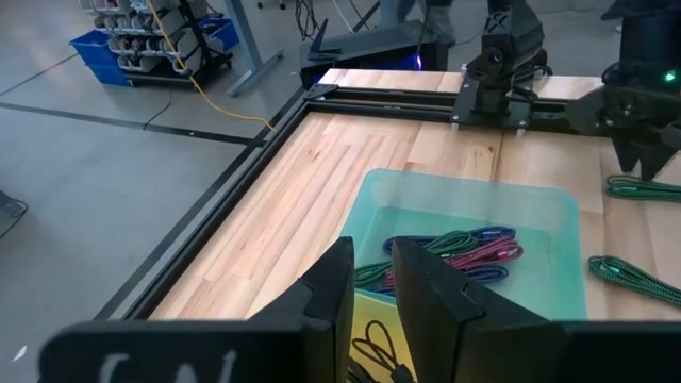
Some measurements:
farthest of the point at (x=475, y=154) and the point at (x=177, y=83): The point at (x=177, y=83).
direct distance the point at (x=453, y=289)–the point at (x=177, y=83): 3447 mm.
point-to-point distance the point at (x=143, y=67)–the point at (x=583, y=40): 3542 mm.
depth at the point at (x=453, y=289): 70 mm.
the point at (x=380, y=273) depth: 423 mm.
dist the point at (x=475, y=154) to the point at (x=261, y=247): 372 mm.
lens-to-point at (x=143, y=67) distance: 3022 mm.
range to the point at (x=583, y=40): 2446 mm.
